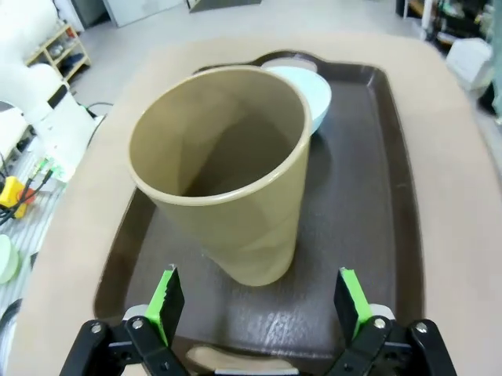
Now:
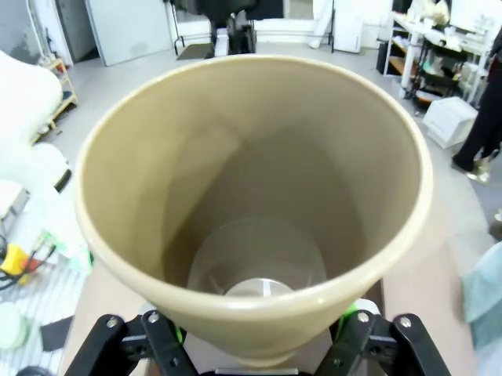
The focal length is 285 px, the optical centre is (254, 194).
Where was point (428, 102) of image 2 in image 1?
[450, 44]
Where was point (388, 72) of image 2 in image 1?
[408, 14]
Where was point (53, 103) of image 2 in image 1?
[47, 22]
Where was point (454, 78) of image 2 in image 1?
[475, 21]
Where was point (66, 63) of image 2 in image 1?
[77, 30]
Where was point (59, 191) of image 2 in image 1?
[51, 106]
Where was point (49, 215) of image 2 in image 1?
[43, 135]
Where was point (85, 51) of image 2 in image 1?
[95, 16]
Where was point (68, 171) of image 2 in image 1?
[62, 86]
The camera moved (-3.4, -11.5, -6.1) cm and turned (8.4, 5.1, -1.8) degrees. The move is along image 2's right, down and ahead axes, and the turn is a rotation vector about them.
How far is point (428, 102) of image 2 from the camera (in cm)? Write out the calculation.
Same point in image 1: (450, 44)
Lens distortion: too large to triangulate
Depth by eye: about 214.6 cm
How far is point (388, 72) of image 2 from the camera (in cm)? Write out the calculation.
Same point in image 1: (408, 14)
Lens distortion: too large to triangulate
Depth by eye: about 267.1 cm
